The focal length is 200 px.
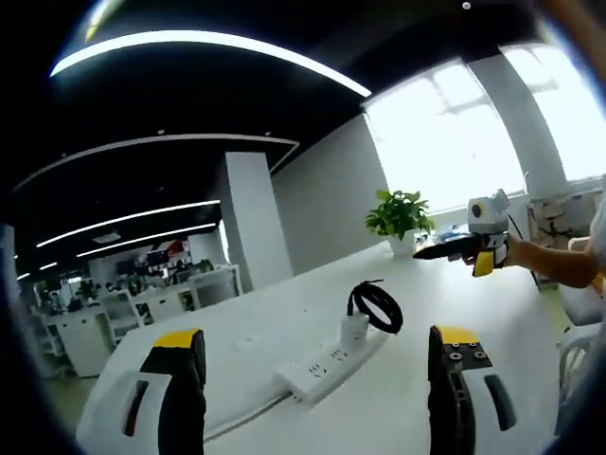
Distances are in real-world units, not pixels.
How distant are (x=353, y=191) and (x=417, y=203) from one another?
1814mm

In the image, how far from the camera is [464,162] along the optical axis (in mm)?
1610

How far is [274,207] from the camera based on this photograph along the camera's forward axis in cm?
306.5

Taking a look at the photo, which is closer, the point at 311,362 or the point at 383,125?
the point at 311,362

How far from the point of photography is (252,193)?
2.865 meters

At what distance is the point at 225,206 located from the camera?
2.875 metres

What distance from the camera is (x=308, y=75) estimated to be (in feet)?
5.605

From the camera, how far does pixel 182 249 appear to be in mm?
4299

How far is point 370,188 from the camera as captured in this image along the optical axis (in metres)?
2.475

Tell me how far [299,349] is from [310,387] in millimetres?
152

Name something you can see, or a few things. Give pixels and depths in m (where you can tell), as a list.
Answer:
- white power strip (327, 358): 0.261 m
- white charger (353, 327): 0.280 m
- white pillar (252, 223): 2.829 m
- potted plant (400, 216): 0.915 m
- white desk (398, 408)

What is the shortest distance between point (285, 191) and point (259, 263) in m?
1.505

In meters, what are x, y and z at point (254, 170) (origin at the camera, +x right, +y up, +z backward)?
(-0.898, 1.061, -2.915)

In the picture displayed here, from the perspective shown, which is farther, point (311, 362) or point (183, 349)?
point (311, 362)

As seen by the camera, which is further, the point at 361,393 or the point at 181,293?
the point at 181,293

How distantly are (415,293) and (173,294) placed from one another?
216.0cm

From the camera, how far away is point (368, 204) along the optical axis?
2.544m

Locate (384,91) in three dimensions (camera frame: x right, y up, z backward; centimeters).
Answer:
(93.5, 188.5, -194.8)
